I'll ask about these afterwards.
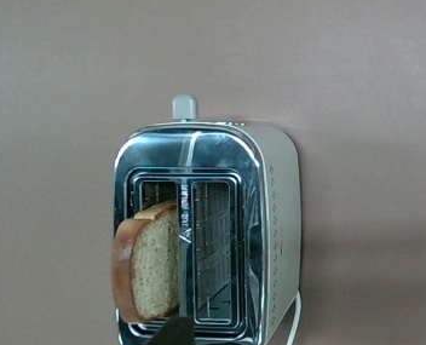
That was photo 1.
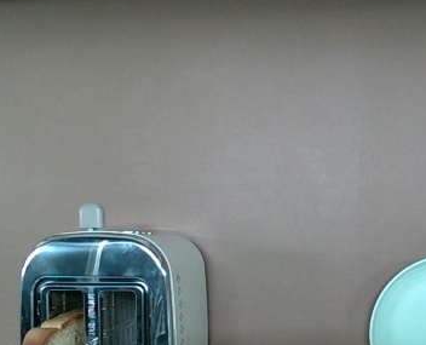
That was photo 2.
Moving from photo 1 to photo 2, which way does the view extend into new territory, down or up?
up
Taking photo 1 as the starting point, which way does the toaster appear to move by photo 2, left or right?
left
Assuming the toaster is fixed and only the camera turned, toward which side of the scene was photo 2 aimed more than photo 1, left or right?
right
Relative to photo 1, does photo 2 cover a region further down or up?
up
